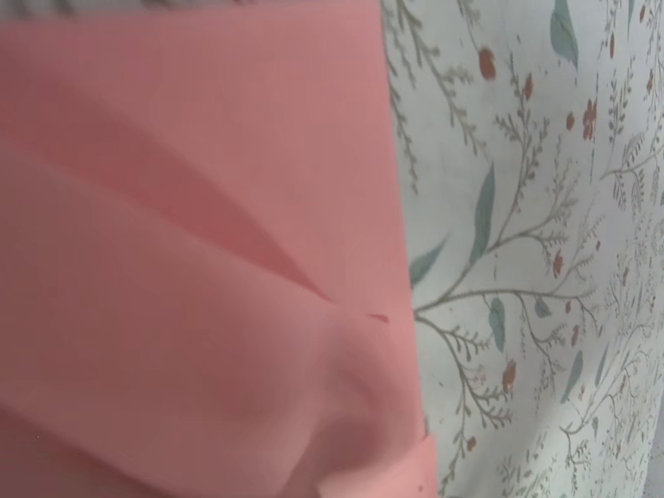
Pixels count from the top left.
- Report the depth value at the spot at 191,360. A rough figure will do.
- Depth: 7 centimeters.
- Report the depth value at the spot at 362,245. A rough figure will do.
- Depth: 9 centimeters.
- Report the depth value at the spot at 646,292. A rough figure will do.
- Depth: 33 centimeters.
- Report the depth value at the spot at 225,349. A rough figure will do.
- Depth: 7 centimeters.
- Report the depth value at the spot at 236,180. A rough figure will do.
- Depth: 7 centimeters.
